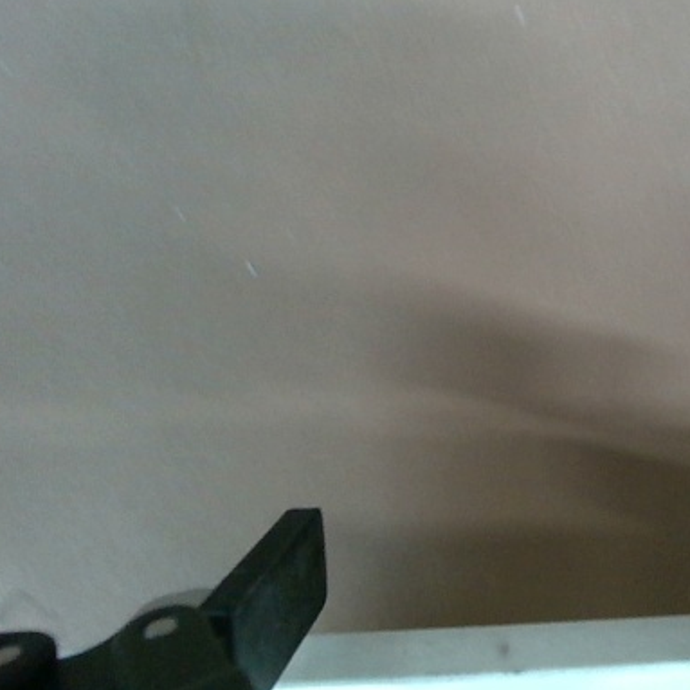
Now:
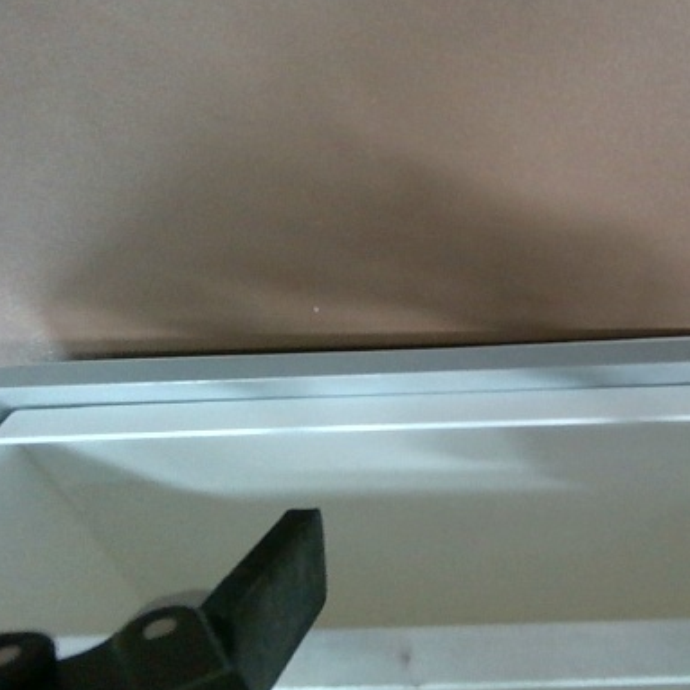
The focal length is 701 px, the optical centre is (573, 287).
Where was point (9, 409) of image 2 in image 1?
out of view
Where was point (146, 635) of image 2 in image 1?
on the gripper
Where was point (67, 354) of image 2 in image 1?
out of view
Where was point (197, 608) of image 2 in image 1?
on the gripper
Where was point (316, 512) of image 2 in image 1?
on the gripper
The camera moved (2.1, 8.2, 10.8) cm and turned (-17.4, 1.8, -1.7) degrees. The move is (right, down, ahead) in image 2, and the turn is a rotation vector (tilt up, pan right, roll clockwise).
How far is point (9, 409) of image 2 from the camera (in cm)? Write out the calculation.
Same point in image 1: out of view, so can't triangulate
Depth by eye: about 20.0 cm
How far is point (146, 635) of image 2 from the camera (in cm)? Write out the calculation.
Same point in image 1: it moves with the camera, so can't triangulate
Depth by eye: about 10.4 cm
